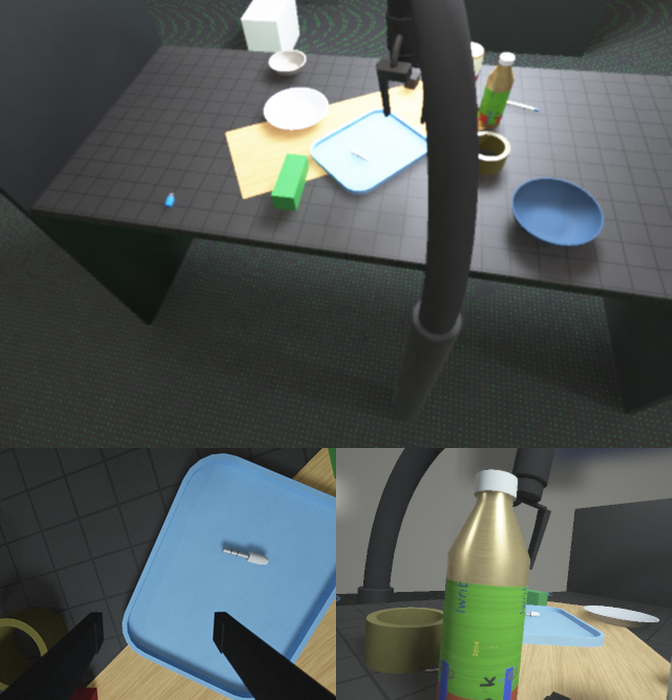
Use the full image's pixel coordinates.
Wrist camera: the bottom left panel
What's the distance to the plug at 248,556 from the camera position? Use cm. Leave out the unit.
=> 23.7
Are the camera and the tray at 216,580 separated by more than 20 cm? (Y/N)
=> Y
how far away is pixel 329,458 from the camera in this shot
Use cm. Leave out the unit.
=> 23.4
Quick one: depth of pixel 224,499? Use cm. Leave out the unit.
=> 23.9
